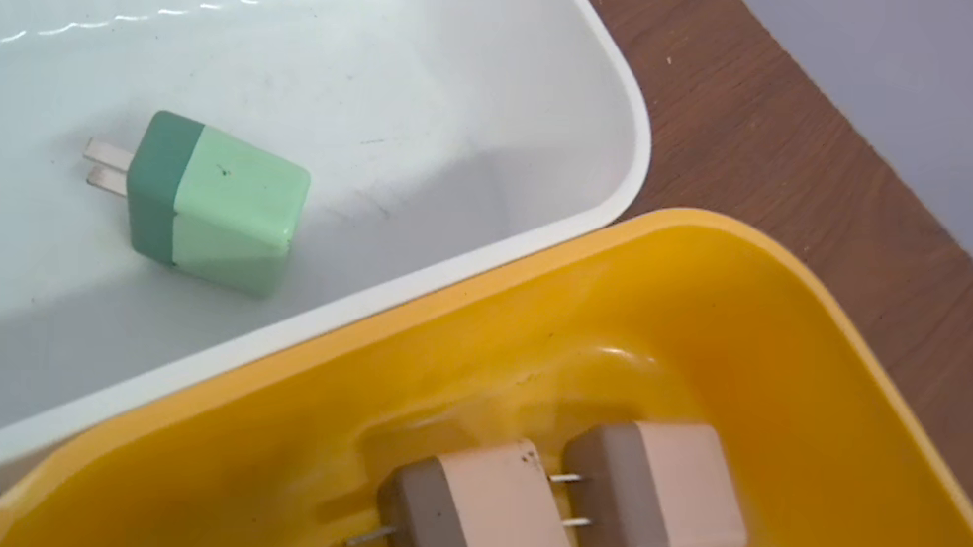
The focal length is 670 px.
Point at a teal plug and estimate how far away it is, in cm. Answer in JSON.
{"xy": [216, 199], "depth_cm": 17.9}
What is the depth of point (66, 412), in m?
0.125
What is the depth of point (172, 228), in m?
0.187
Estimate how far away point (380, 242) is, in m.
0.237
